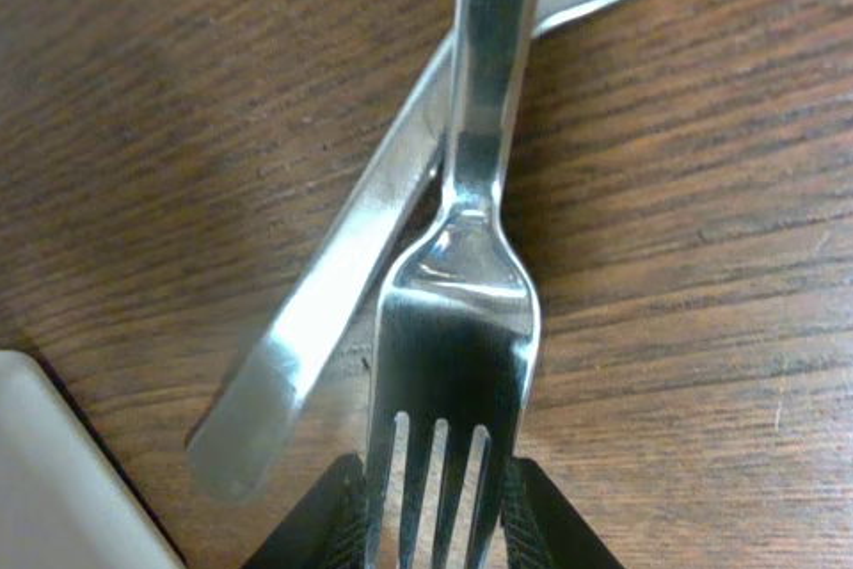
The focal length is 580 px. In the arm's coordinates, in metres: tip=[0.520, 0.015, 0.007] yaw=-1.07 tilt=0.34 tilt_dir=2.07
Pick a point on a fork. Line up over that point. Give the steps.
Fork: pixel (459, 306)
Spot straight below the gripper: (439, 466)
Gap right in the picture ~ 0.002 m
Gap up in the picture ~ 0.031 m
Picture right, in the arm's axes = (cos(yaw), sin(yaw)) = (cos(-1.07), sin(-1.07)) = (0.480, -0.877)
Picture up, in the arm's axes = (-sin(yaw), cos(yaw)) = (0.877, 0.480)
Move = gap right * picture right + gap up * picture up = 0.002 * (0.480, -0.877) + 0.031 * (0.877, 0.480) = (0.028, 0.013) m
New position = tip + move = (0.520, 0.015) + (0.028, 0.013) = (0.548, 0.028) m
Distance to move = sqrt(0.028**2 + 0.013**2) = 0.031 m
Lined up to begin with (within 0.02 m)? 0.031 >= 0.02, so no
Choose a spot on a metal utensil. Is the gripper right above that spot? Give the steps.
Metal utensil: pixel (237, 441)
Spot straight below the gripper: (439, 466)
Gap right in the picture ~ -0.052 m
Gap up in the picture ~ -0.017 m, after correcting for the viewing angle (in raw pixels, the point is above the landing spot)
Picture right, in the arm's axes = (cos(yaw), sin(yaw)) = (cos(-1.07), sin(-1.07)) = (0.480, -0.877)
Picture up, in the arm's axes = (-sin(yaw), cos(yaw)) = (0.877, 0.480)
Move = gap right * picture right + gap up * picture up = -0.052 * (0.480, -0.877) + (-0.017) * (0.877, 0.480) = (-0.040, 0.037) m
New position = tip + move = (0.520, 0.015) + (-0.040, 0.037) = (0.480, 0.052) m
Distance to move = sqrt((-0.040)**2 + 0.037**2) = 0.054 m
Lined up (within 0.02 m)? 0.054 >= 0.02, so no
